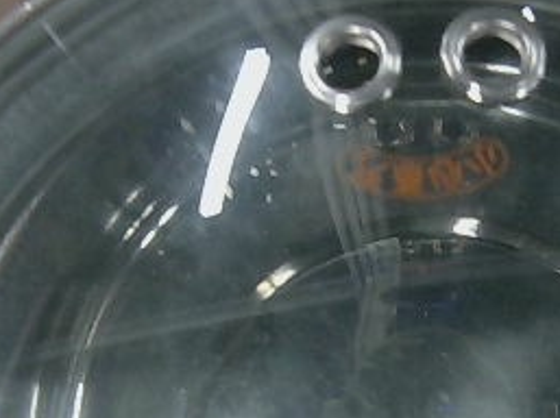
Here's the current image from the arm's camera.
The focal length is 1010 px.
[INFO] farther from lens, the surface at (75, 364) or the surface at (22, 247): the surface at (75, 364)
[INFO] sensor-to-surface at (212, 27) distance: 19 cm
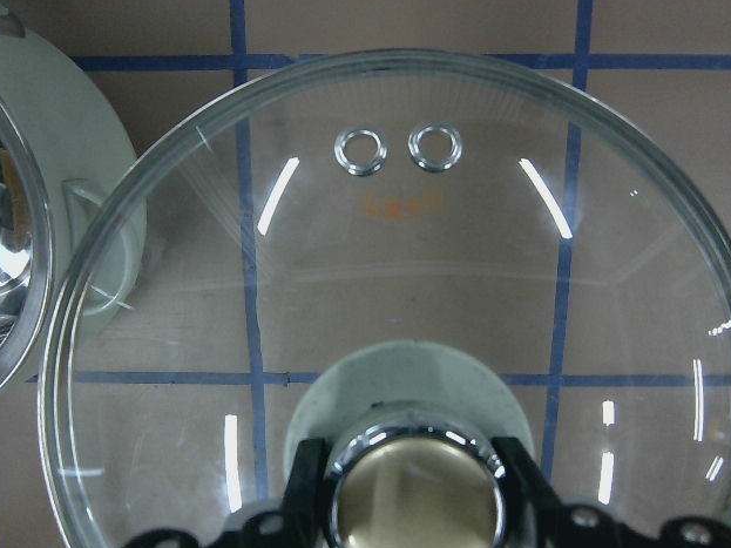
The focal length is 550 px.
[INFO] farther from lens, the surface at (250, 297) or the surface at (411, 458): the surface at (250, 297)
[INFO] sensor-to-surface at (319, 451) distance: 15 cm
